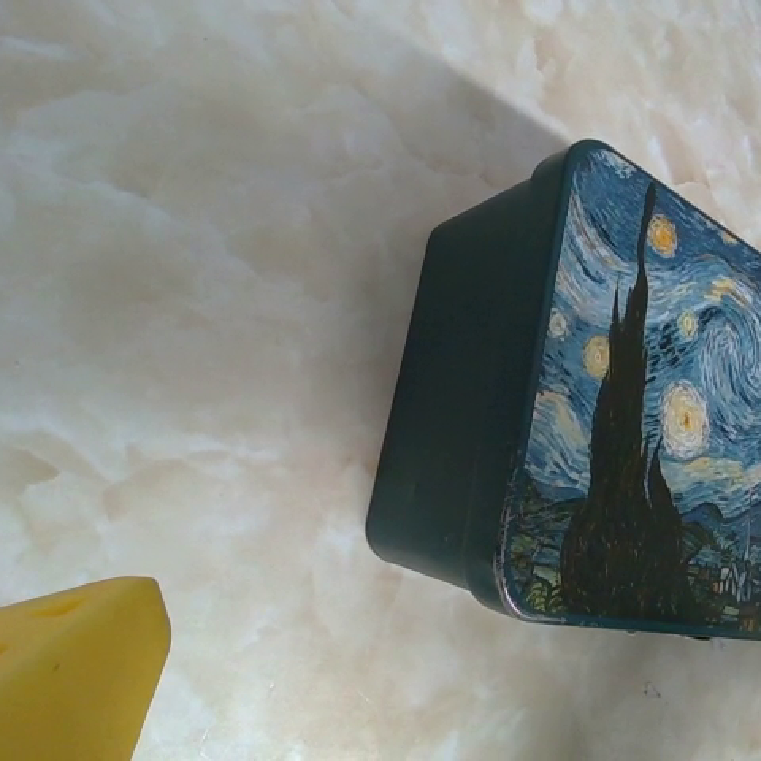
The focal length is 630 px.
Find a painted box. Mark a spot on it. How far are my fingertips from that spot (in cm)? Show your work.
Where the fingertips would meet: pixel (476, 613), depth ≈ 9.4 cm
Painted box: pixel (625, 424), depth ≈ 17.0 cm
Ahead = object depth − fingertip depth = 17.0 − 9.4 = 7.6 cm
Right of the fingertips ≈ 4.1 cm
Down from the fingertips ≈ -2.4 cm
Straight-line distance = √(ahead² + right² + down²) = √(7.6² + 4.1² + (-2.4)²) = 9.0 cm
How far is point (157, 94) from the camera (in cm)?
17.6
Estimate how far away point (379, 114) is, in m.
0.217
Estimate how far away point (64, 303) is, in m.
0.159
